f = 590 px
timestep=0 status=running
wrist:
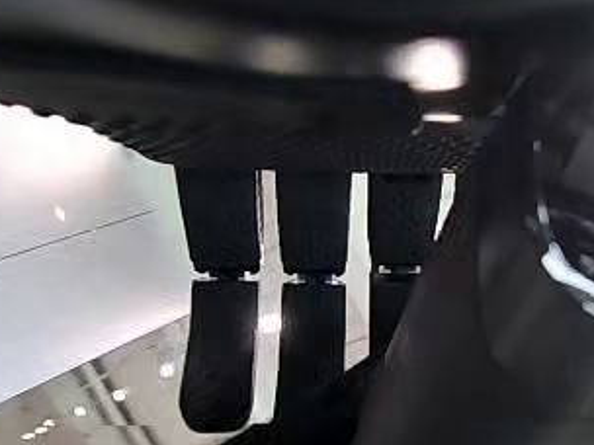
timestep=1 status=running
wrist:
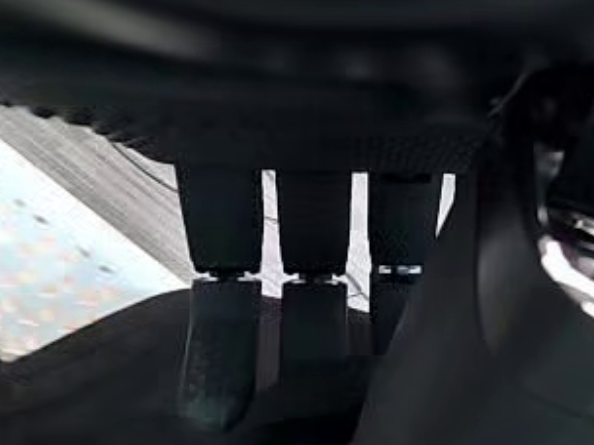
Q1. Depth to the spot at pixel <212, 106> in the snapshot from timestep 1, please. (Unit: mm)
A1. about 71 mm

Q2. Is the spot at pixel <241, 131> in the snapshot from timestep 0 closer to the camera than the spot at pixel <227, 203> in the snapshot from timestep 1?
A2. yes

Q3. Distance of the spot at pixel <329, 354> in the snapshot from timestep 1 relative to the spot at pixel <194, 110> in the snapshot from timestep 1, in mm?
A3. about 93 mm

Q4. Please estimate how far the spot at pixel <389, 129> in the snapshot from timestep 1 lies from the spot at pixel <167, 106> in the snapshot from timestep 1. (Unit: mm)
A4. about 29 mm

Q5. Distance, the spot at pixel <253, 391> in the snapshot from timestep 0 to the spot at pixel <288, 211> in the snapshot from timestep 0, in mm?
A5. about 46 mm

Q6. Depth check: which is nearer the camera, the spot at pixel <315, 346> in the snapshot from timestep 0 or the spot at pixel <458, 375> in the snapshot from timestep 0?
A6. the spot at pixel <458, 375> in the snapshot from timestep 0

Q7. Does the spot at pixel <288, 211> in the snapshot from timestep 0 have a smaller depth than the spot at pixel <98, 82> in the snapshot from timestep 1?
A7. no

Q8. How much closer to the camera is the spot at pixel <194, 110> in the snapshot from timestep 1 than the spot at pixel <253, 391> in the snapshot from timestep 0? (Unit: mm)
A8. 74 mm

